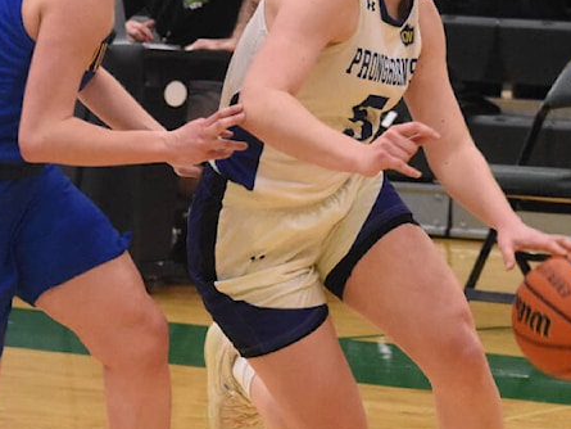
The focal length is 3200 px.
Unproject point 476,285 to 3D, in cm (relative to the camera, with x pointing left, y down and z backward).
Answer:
(-89, 33, -1492)

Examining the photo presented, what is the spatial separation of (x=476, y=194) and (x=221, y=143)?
1183 millimetres

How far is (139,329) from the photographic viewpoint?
6.48 meters

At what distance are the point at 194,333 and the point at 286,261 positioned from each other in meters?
5.78

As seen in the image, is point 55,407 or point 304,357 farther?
point 55,407

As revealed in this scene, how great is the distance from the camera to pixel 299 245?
691cm

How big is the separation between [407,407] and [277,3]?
387 centimetres

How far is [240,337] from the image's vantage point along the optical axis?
6977 millimetres

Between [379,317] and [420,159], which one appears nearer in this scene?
[379,317]

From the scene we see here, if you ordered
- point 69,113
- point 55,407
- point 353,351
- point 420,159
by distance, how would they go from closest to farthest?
point 69,113
point 55,407
point 353,351
point 420,159

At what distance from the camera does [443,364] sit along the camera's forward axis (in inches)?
261

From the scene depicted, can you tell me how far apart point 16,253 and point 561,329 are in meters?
1.13

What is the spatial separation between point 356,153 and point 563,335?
2.62ft

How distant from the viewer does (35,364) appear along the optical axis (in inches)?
449

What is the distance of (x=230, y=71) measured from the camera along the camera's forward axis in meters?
7.14

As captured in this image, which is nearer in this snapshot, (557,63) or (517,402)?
(517,402)

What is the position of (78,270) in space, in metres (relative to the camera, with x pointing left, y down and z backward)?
(0.42, 0.11, -6.49)

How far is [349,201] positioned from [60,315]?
73 centimetres

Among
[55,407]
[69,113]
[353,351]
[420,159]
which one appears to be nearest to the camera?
[69,113]

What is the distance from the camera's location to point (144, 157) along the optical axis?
6.09 meters

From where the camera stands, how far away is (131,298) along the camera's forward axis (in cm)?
647

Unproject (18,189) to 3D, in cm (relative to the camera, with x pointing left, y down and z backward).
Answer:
(54, -5, -653)

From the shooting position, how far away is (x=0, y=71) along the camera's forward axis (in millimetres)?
6465
